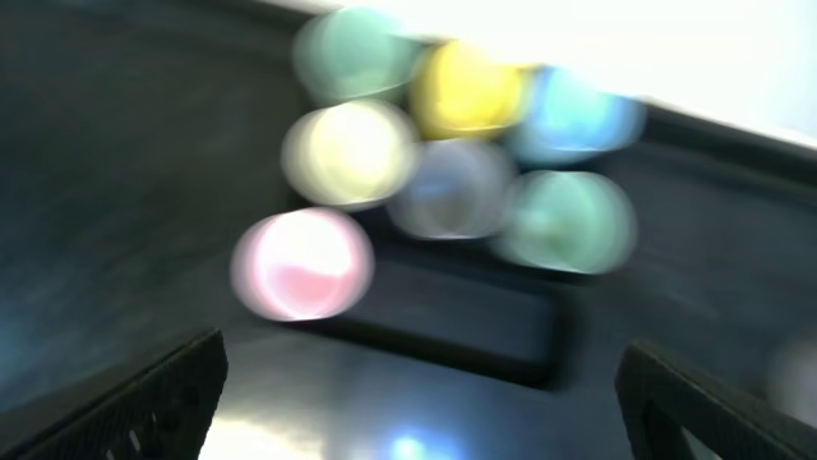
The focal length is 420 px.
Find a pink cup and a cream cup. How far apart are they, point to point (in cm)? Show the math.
Pink cup: at (301, 263), depth: about 29.9 cm
Cream cup: at (349, 152), depth: about 29.6 cm
Offset across the image: about 8.7 cm
Depth offset = 29.9 - 29.6 = 0.3 cm
Total distance = sqrt(offset across the image^2 + depth offset^2) = sqrt(8.7^2 + 0.3^2) = 8.7 cm
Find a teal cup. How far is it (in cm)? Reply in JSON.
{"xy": [351, 51], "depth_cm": 30.4}
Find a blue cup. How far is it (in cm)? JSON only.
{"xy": [575, 109], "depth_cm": 32.2}
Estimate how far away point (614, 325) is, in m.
0.379
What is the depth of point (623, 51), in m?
0.300
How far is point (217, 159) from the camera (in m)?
0.367
